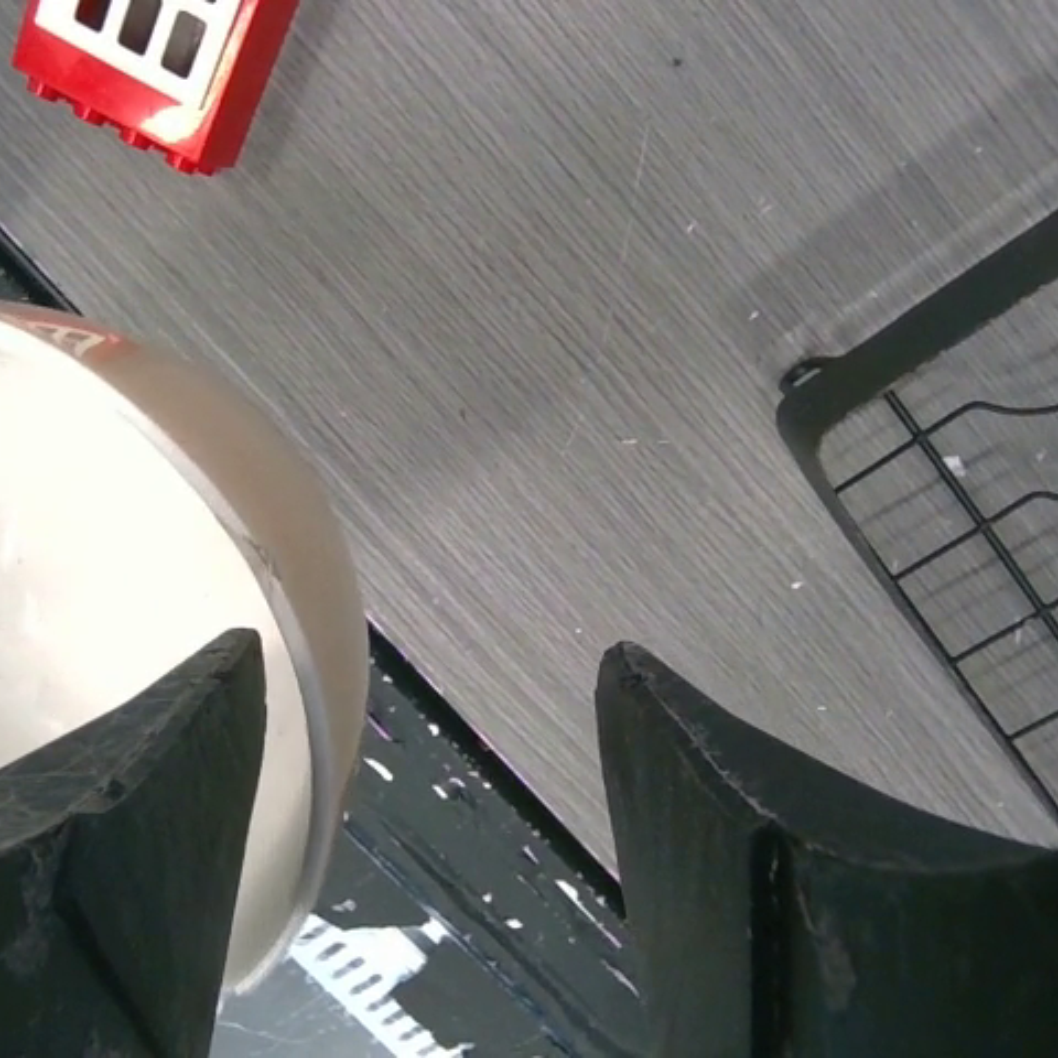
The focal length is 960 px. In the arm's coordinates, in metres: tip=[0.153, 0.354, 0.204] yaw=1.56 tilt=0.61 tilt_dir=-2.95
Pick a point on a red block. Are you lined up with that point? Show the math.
Red block: pixel (157, 65)
Going straight down, the gripper lands at: (512, 445)
Gap right in the picture ≈ -0.102 m
Gap up in the picture ≈ 0.116 m
Picture right, in the arm's axes = (cos(yaw), sin(yaw)) = (cos(1.56), sin(1.56)) = (0.011, 1.000)
Picture up, in the arm's axes = (-sin(yaw), cos(yaw)) = (-1.000, 0.011)
Move = gap right × picture right + gap up × picture up = -0.102 × (0.011, 1.000) + 0.116 × (-1.000, 0.011) = (-0.117, -0.101) m
New position = tip + move = (0.153, 0.354) + (-0.117, -0.101) = (0.036, 0.253) m
Distance to move = √((-0.117)² + (-0.101)²) = 0.155 m
Lined up (within 0.02 m)? 0.155 ≥ 0.02, so no
